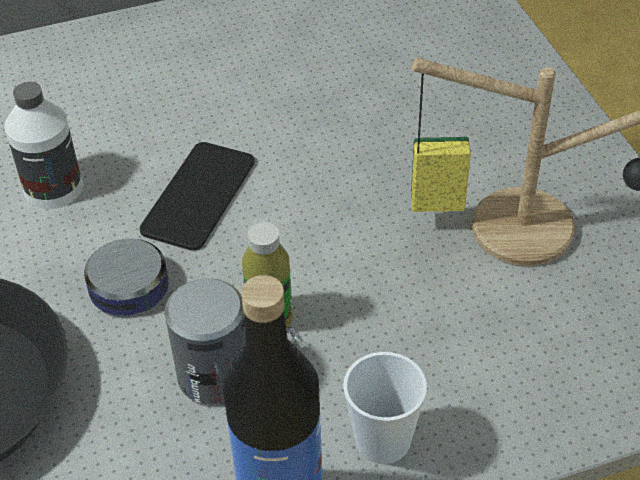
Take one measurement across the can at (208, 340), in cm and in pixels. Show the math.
True size ≈ 12.5 cm
Opposite edges: (198, 279), (219, 403)
Apparent size = √((219 − 198)² + (403 − 279)²) = 126 px
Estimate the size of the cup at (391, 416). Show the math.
True size ≈ 10.3 cm
Opposite edges: (377, 352), (401, 457)
Apparent size = √((401 − 377)² + (457 − 352)²) = 108 px
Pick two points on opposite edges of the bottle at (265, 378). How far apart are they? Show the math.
True size ≈ 7.3 cm
Opposite edges: (224, 380), (317, 376)
Apparent size = √((317 − 224)² + (380 − 376)²) = 93 px
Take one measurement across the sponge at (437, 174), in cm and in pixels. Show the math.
True size ≈ 5.8 cm
Opposite edges: (412, 174), (468, 174)
Apparent size = 468 − 412 = 56 px
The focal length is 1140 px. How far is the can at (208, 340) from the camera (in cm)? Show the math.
Depth = focal length × true size / apparent size = 1140 × 12.5 / 126 = 113.1 cm
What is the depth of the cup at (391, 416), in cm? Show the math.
Depth = focal length × true size / apparent size = 1140 × 10.3 / 108 = 108.7 cm
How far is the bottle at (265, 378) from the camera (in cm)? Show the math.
Depth = focal length × true size / apparent size = 1140 × 7.3 / 93 = 89.5 cm
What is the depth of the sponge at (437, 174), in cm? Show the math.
Depth = focal length × true size / apparent size = 1140 × 5.8 / 56 = 118.1 cm
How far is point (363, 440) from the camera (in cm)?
103.6
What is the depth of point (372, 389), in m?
1.063
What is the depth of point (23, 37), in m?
1.511
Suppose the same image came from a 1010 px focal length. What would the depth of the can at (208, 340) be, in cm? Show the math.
Depth = focal length × true size / apparent size = 1010 × 12.5 / 126 = 100.2 cm
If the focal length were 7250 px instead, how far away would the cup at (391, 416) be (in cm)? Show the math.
Depth = focal length × true size / apparent size = 7250 × 10.3 / 108 = 691.4 cm
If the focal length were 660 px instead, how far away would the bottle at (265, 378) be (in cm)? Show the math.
Depth = focal length × true size / apparent size = 660 × 7.3 / 93 = 51.8 cm
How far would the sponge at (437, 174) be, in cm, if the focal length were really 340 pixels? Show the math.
Depth = focal length × true size / apparent size = 340 × 5.8 / 56 = 35.2 cm
